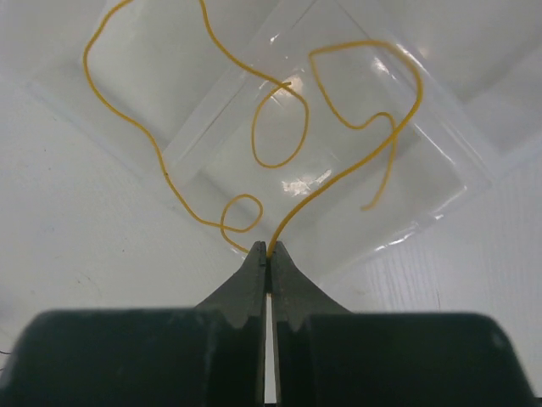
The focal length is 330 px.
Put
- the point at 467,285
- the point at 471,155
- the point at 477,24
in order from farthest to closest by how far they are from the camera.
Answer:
the point at 467,285 > the point at 477,24 > the point at 471,155

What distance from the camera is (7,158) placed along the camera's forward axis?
1.002ft

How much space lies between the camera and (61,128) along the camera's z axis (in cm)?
28.0

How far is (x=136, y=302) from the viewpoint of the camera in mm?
370

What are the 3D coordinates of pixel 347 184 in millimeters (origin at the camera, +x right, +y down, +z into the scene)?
(59, -14, 254)

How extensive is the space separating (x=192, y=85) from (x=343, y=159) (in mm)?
122

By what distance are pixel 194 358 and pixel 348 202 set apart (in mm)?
241

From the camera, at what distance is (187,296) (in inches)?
13.81

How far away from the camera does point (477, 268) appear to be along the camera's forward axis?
0.271 metres

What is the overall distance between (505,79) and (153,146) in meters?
0.251

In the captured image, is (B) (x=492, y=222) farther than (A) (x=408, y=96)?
Yes

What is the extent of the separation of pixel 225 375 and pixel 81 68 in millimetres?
275

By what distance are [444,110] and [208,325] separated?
155mm

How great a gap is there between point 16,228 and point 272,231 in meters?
0.279

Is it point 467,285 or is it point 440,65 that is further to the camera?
point 467,285

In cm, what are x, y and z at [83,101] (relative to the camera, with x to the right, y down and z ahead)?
(-14.6, -7.9, 25.7)

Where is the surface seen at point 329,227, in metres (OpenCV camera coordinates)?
(0.049, 0.020, 0.276)

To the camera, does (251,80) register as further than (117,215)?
No

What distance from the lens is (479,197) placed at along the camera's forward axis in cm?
24.3

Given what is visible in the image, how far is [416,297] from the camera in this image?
0.297 metres

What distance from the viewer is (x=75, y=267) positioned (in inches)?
14.20

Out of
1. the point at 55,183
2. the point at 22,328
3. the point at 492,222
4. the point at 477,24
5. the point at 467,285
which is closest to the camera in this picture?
the point at 477,24

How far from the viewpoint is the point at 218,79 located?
0.234 meters
